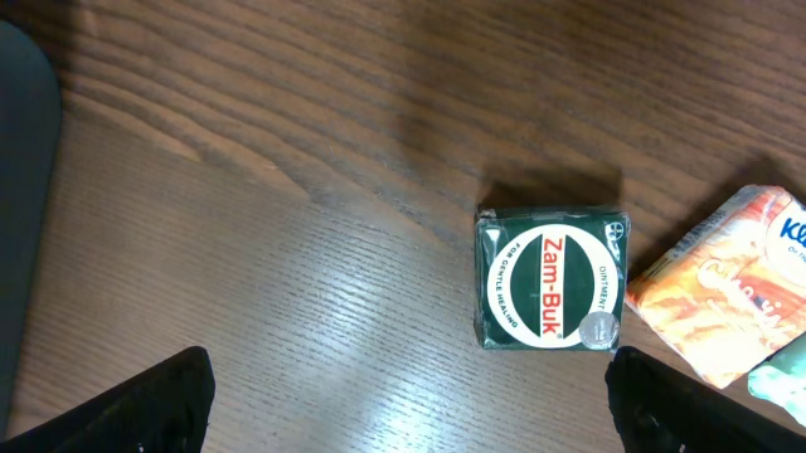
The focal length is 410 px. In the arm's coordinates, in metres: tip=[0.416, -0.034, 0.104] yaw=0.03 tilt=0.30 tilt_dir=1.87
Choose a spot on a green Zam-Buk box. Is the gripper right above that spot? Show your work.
Green Zam-Buk box: pixel (549, 251)
Going straight down, the gripper lands at: (423, 257)
Offset right in the image: about 0.053 m
Offset up in the image: about 0.010 m
Image right, in the arm's axes = (cos(yaw), sin(yaw)) = (cos(0.03), sin(0.03)) = (1.000, 0.030)
Image up, in the arm's axes = (-sin(yaw), cos(yaw)) = (-0.030, 1.000)
Move = offset right * image right + offset up * image up = 0.053 * (1.000, 0.030) + 0.010 * (-0.030, 1.000) = (0.053, 0.012) m
Goal = tip + move = (0.416, -0.034) + (0.053, 0.012) = (0.469, -0.022) m
Distance to move = sqrt(0.053^2 + 0.012^2) = 0.054 m
Lined up (within 0.02 m)? 0.054 >= 0.02, so no
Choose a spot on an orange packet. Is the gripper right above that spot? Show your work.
Orange packet: pixel (718, 297)
Going straight down, the gripper lands at: (423, 257)
Offset right in the image: about 0.122 m
Offset up in the image: about -0.007 m
Image right, in the arm's axes = (cos(yaw), sin(yaw)) = (cos(0.03), sin(0.03)) = (1.000, 0.030)
Image up, in the arm's axes = (-sin(yaw), cos(yaw)) = (-0.030, 1.000)
Move = offset right * image right + offset up * image up = 0.122 * (1.000, 0.030) + (-0.007) * (-0.030, 1.000) = (0.122, -0.003) m
Goal = tip + move = (0.416, -0.034) + (0.122, -0.003) = (0.538, -0.037) m
Distance to move = sqrt(0.122^2 + (-0.003)^2) = 0.122 m
Lined up (within 0.02 m)? 0.122 >= 0.02, so no
